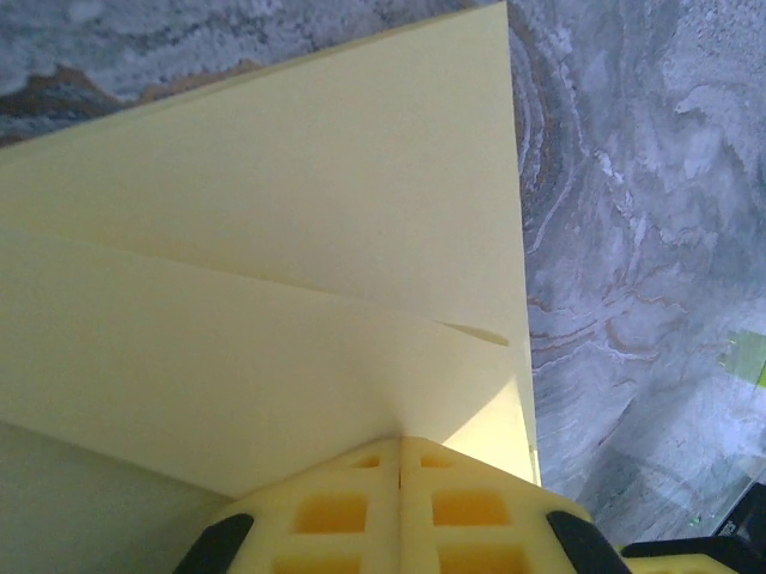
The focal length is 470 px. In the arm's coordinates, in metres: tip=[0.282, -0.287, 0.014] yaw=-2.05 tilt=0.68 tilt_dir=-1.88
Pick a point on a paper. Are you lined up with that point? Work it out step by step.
Paper: at (275, 275)
Where the gripper would land if lowered straight down: (394, 463)
Offset right in the image ~ -0.022 m
Offset up in the image ~ 0.044 m
Image right, in the arm's axes = (cos(yaw), sin(yaw)) = (cos(-2.05), sin(-2.05)) = (-0.461, -0.887)
Image up, in the arm's axes = (-sin(yaw), cos(yaw)) = (0.887, -0.461)
Move = offset right * image right + offset up * image up = -0.022 * (-0.461, -0.887) + 0.044 * (0.887, -0.461) = (0.049, -0.001) m
Target = tip + move = (0.282, -0.287) + (0.049, -0.001) = (0.331, -0.288) m
Length of the move = sqrt(0.049**2 + (-0.001)**2) = 0.049 m
Lined up (within 0.02 m)? 0.049 >= 0.02, so no
